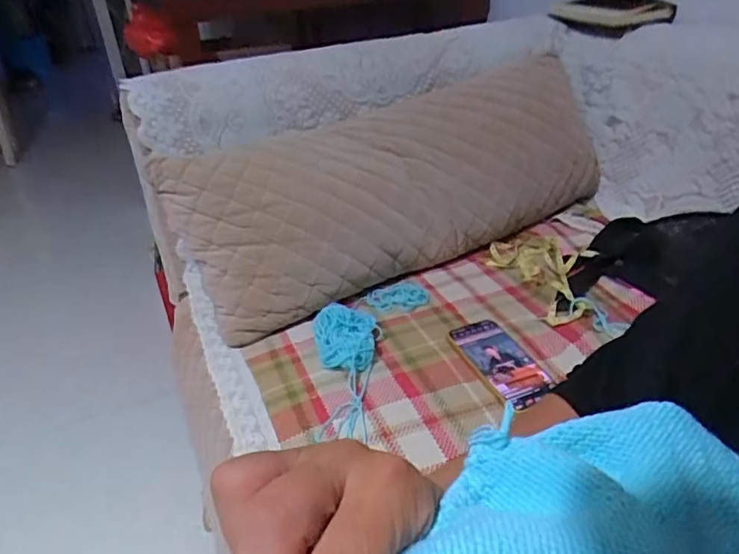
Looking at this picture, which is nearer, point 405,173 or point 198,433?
point 198,433

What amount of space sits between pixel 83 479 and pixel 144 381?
28.2cm

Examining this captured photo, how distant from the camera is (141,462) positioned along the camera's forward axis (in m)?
1.150

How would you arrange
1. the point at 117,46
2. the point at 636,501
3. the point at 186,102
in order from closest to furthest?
the point at 636,501, the point at 186,102, the point at 117,46

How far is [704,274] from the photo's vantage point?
86.2cm

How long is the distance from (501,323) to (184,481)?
27.78 inches

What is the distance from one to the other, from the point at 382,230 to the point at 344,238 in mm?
70

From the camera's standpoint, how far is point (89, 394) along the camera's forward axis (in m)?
1.265

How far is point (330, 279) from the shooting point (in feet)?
2.651

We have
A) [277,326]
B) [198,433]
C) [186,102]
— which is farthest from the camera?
[186,102]

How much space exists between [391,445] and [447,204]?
452 mm

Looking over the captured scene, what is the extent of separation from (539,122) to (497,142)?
0.337 ft

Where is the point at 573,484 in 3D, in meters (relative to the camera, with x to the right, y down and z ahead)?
(0.078, 0.079, 0.219)

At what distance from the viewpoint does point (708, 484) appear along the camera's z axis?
21.8cm

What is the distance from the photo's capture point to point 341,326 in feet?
2.472

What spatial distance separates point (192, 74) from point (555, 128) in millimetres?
675

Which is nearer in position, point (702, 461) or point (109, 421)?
point (702, 461)

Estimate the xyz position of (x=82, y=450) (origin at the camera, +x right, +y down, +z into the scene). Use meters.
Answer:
(-0.573, 0.347, 1.150)

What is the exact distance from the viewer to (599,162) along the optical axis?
3.607 feet

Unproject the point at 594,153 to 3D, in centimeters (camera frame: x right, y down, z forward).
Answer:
(43.0, -23.5, 109.7)

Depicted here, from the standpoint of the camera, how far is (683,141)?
0.981 metres

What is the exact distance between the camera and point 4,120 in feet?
7.601

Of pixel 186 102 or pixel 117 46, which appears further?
pixel 117 46
